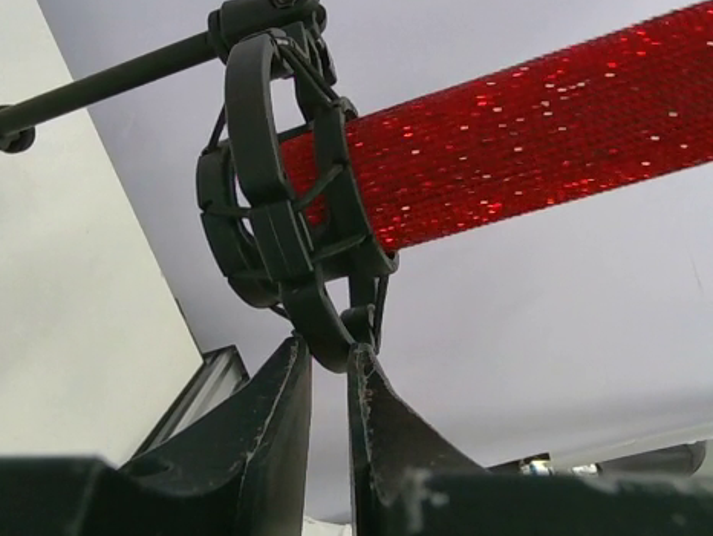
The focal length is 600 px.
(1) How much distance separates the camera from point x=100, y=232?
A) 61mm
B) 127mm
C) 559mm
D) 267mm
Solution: C
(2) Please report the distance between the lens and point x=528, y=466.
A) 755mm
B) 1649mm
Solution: A
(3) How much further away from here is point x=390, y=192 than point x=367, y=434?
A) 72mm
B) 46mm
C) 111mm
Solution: A
